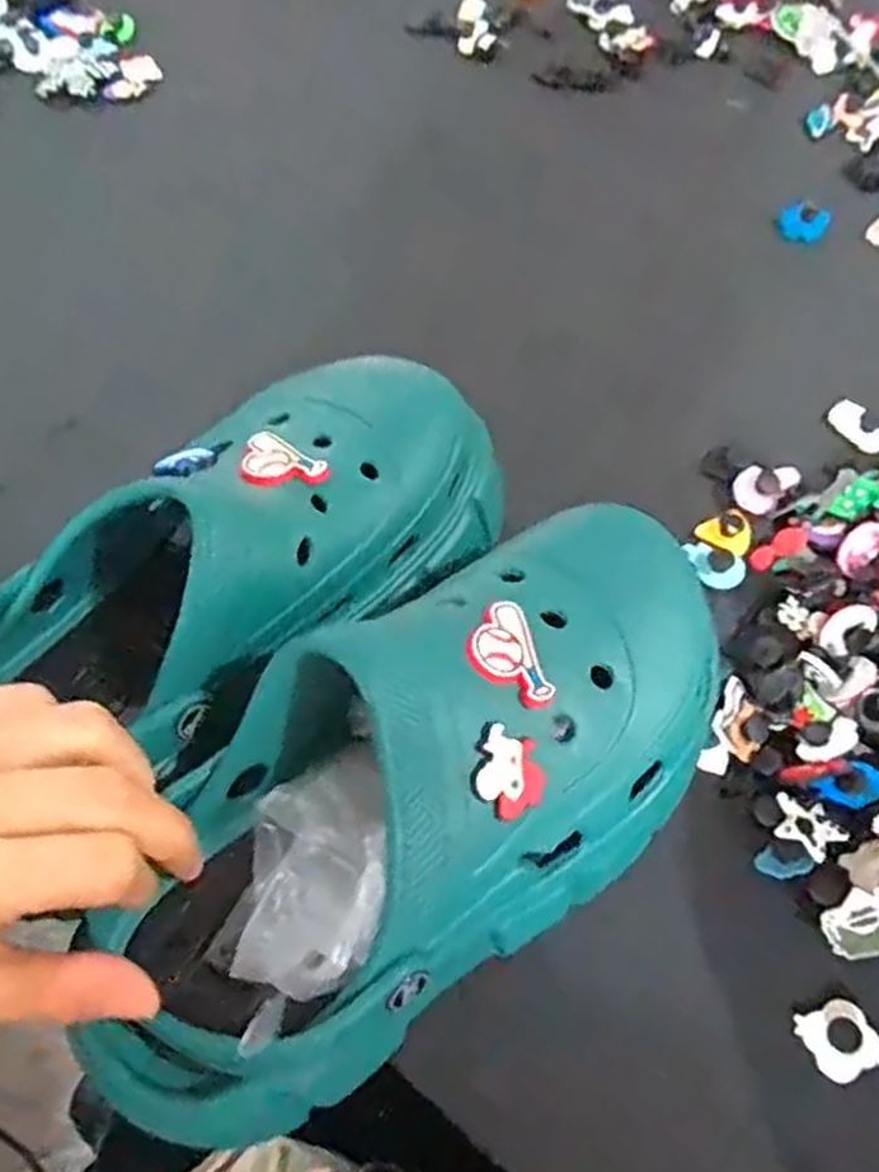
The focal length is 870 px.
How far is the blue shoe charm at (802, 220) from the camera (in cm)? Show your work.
Edge pixels: (773, 220), (831, 220)
True span ≈ 3.3 cm
Span in the image = 831 − 773 = 58 px
Distance from the camera = focal length × true span ÷ span in the image = 870 × 3.3 ÷ 58 = 49.5 cm
